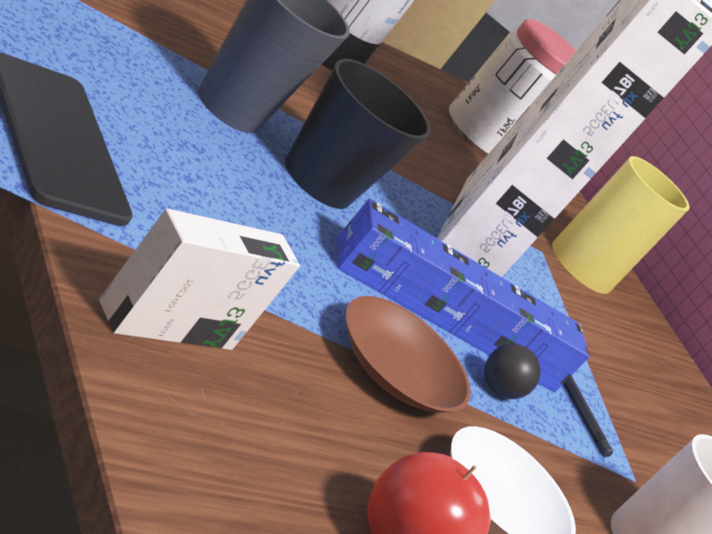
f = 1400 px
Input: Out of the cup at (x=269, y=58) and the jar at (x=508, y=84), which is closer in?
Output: Weighing the cup at (x=269, y=58) against the jar at (x=508, y=84) for camera distance, the nearer is the cup.
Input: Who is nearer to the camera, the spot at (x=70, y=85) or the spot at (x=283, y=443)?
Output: Of the spot at (x=283, y=443) and the spot at (x=70, y=85), the one nearer the lens is the spot at (x=283, y=443).
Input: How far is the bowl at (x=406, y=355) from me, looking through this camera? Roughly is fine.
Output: The bowl at (x=406, y=355) lies at roughly 95 centimetres from the camera.
